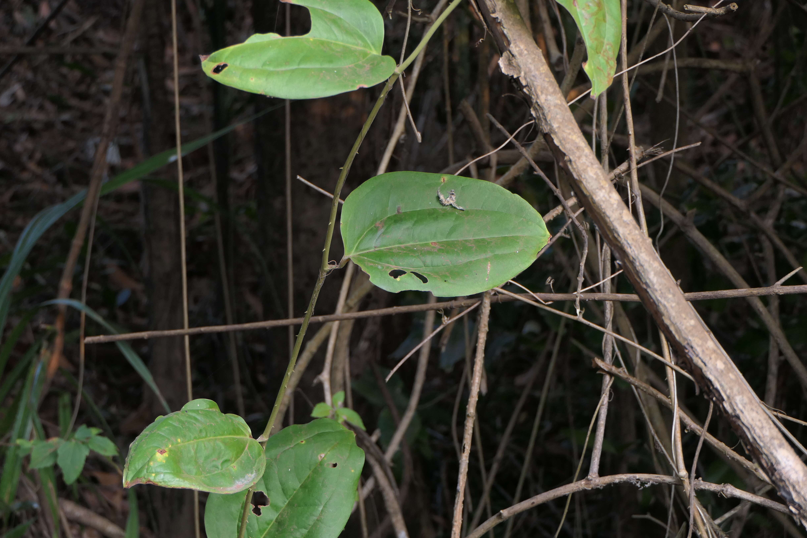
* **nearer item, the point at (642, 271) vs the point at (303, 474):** The point at (642, 271)
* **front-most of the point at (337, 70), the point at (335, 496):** The point at (337, 70)
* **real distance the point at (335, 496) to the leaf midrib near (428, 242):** 18.3 centimeters
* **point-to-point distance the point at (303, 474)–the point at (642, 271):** 25.6 centimeters
